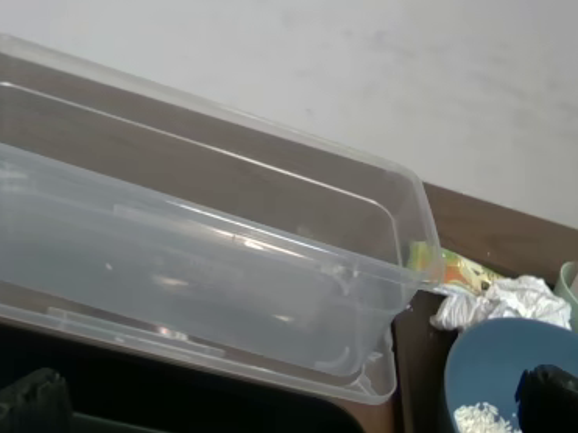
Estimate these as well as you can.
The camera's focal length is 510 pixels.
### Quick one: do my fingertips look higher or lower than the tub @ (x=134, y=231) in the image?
Lower.

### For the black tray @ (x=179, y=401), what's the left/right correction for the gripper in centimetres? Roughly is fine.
Left by 6cm.

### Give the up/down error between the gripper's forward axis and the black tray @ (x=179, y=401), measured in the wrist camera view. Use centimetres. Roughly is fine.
Down by 12cm.

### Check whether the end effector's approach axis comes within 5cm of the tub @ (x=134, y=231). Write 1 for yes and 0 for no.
0

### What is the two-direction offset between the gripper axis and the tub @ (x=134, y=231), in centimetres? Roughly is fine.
Left by 8cm / down by 5cm.

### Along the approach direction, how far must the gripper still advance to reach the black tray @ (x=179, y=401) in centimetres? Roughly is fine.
11cm.

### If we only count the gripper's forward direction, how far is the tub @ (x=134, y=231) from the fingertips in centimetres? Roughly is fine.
16cm.

